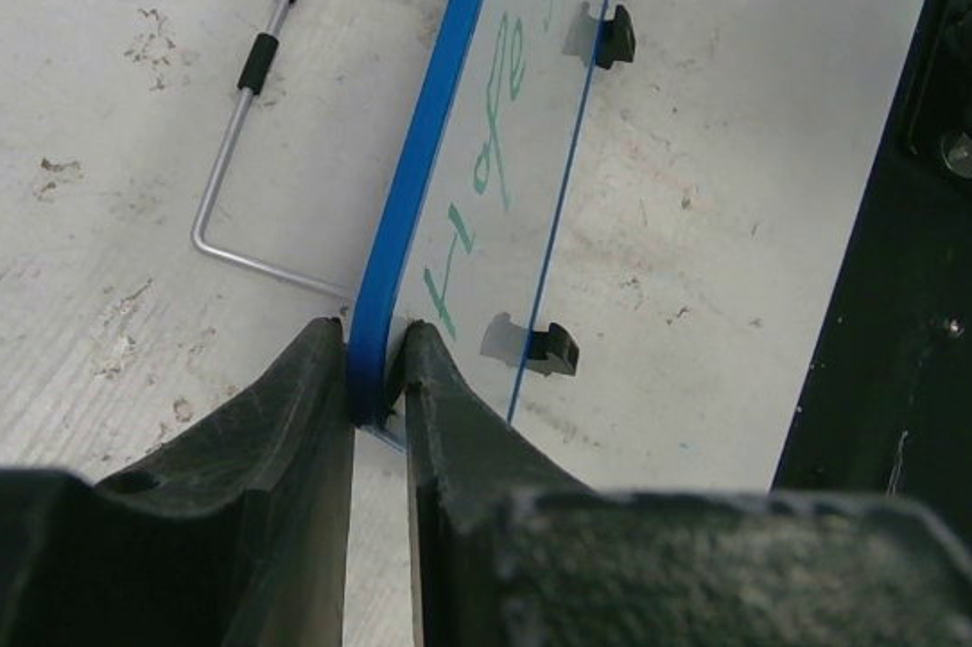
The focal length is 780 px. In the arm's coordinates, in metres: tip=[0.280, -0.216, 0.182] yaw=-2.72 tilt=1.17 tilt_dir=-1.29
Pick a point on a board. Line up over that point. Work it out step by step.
Board: at (454, 271)
Going straight down, the gripper lands at: (260, 399)
Offset right in the image ~ 0.018 m
Offset up in the image ~ 0.015 m
Image right, in the arm's axes = (cos(yaw), sin(yaw)) = (cos(-2.72), sin(-2.72)) = (-0.912, -0.409)
Image up, in the arm's axes = (-sin(yaw), cos(yaw)) = (0.409, -0.912)
Move = offset right * image right + offset up * image up = 0.018 * (-0.912, -0.409) + 0.015 * (0.409, -0.912) = (-0.010, -0.021) m
Goal = tip + move = (0.280, -0.216) + (-0.010, -0.021) = (0.270, -0.237) m
Length of the move = sqrt((-0.010)**2 + (-0.021)**2) = 0.023 m
Lined up before moving (within 0.02 m)? 0.023 >= 0.02, so no
